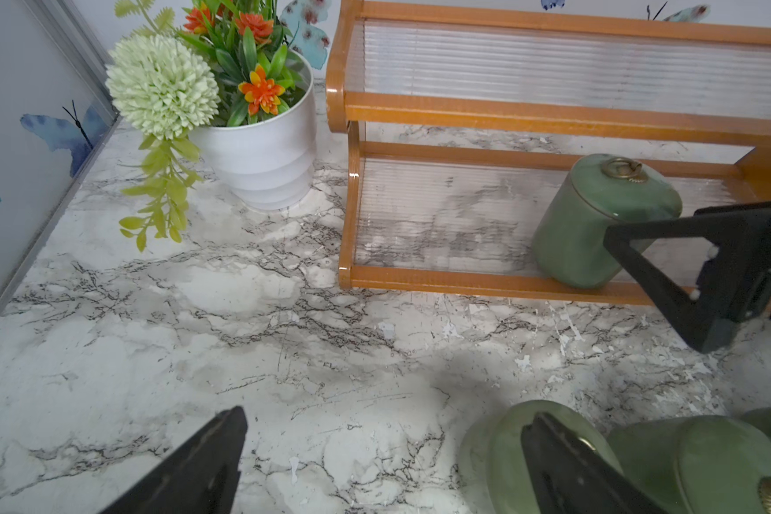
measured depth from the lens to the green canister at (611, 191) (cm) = 21.9
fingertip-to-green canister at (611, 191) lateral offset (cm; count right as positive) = +17.0
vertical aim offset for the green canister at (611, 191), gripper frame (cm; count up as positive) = +2.8
